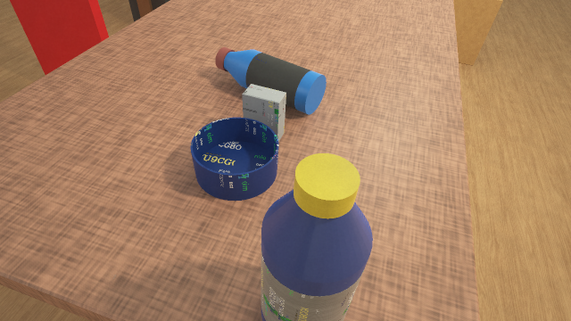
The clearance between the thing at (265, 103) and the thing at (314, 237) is 15.5 centimetres.
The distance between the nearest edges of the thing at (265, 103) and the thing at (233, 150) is 1.1 centimetres.
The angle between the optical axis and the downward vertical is 46°.
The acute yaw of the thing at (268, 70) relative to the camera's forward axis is 59°.
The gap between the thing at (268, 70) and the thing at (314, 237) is 19.8 centimetres.
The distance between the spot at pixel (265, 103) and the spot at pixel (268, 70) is 8.0 centimetres.
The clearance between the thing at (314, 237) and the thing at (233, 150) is 8.3 centimetres.
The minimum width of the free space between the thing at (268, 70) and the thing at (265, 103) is 3.3 centimetres.
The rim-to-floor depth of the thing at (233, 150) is 3.1 centimetres.
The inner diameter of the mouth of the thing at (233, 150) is 8.0 centimetres.
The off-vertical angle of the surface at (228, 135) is 1°.
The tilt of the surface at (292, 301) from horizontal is 90°.
